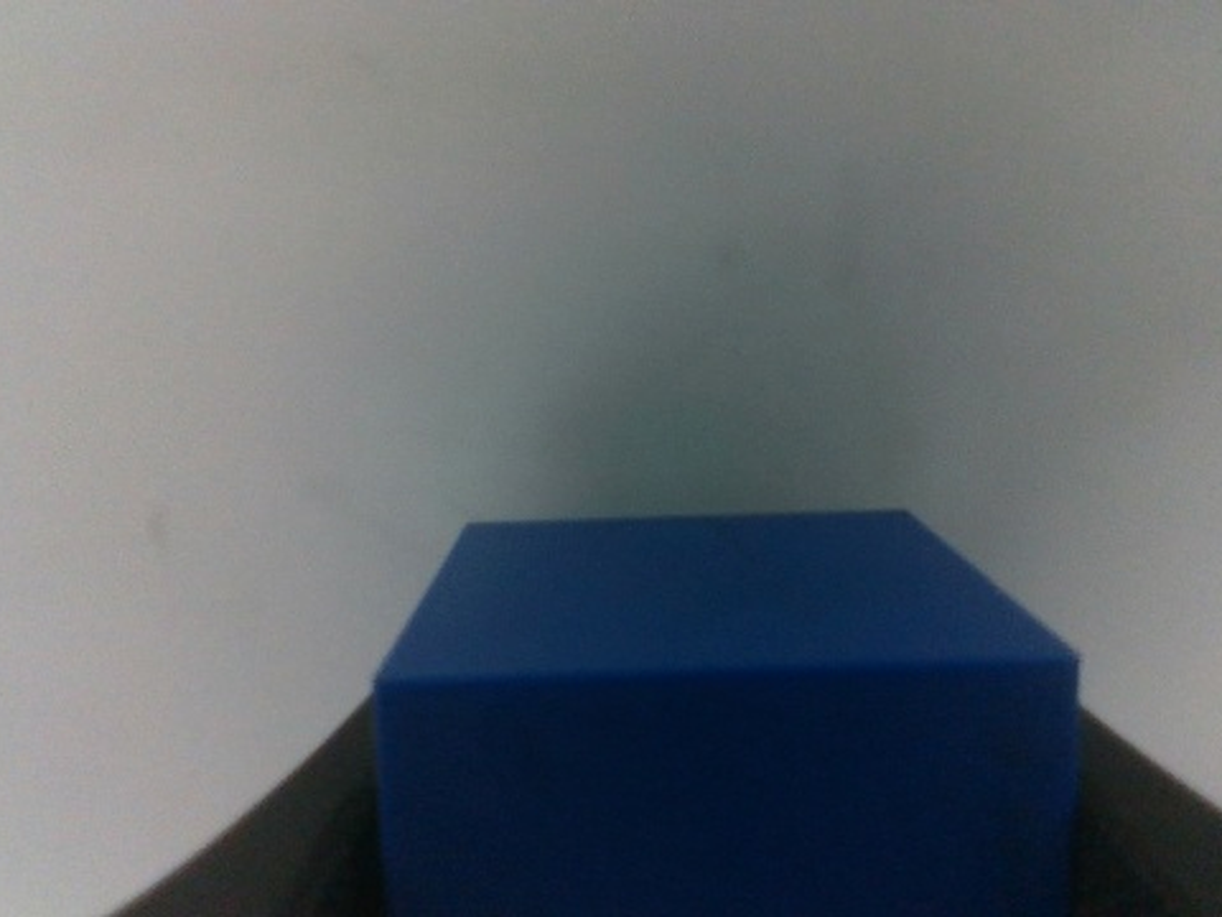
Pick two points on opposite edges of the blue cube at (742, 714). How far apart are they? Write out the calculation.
Physical size ≈ 5.7 cm
Edge pixels: (375, 714), (1078, 714)
Apparent size = 1078 - 375 = 703 px
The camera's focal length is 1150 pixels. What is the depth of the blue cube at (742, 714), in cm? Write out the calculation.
Distance from the camera = focal length × physical size / apparent size = 1150 × 5.7 / 703 = 9.3 cm
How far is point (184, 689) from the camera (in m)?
0.153
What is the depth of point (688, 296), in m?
0.149
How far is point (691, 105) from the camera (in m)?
0.145
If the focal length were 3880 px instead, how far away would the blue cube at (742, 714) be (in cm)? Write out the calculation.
Distance from the camera = focal length × physical size / apparent size = 3880 × 5.7 / 703 = 31.5 cm
